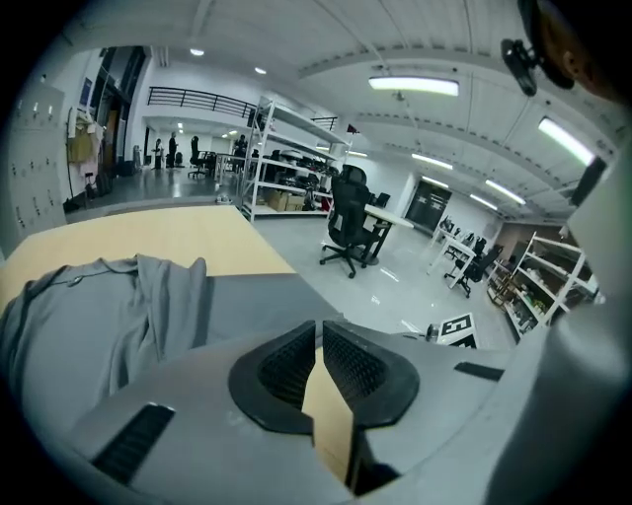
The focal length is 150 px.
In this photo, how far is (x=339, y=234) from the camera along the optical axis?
155.4 centimetres

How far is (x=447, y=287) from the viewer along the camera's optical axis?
2248mm

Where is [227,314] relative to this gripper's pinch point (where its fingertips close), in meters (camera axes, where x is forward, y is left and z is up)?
(0.082, 0.146, -0.042)

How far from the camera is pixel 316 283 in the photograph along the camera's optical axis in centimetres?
148.0

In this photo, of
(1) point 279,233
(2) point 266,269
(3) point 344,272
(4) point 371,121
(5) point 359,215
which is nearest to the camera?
(2) point 266,269

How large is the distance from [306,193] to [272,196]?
2.238 feet

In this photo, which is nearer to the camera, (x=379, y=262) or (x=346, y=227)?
(x=346, y=227)

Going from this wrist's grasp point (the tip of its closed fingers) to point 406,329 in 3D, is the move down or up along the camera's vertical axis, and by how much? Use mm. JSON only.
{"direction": "down", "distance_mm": 724}

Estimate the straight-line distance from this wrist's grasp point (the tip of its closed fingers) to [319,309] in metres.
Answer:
0.16

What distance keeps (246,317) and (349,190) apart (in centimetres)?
131.6

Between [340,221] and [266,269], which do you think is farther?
[340,221]

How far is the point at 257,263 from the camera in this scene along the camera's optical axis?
1.045 ft

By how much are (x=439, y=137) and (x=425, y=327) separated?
150.12 inches

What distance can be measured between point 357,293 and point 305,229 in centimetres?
152.5

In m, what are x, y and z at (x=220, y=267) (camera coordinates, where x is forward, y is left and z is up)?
(0.272, 0.203, -0.036)

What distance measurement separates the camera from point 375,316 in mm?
1302

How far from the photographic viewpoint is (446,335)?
175 mm

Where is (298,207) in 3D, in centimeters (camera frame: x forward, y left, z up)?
(282.7, 41.1, 84.0)

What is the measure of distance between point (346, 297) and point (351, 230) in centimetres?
67.6

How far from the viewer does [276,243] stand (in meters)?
1.94

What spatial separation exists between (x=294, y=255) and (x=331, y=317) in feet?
5.23

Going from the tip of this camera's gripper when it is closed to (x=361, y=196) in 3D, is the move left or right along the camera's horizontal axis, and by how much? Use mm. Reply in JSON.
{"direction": "right", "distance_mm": 357}

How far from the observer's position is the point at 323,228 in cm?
291.9

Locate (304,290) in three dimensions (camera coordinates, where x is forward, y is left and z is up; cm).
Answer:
(28.8, 3.0, -8.0)

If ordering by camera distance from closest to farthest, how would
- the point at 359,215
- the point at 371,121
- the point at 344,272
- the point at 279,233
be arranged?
the point at 359,215 → the point at 344,272 → the point at 279,233 → the point at 371,121

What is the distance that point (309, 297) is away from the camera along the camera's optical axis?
27.6 cm

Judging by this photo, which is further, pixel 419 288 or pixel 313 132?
pixel 313 132
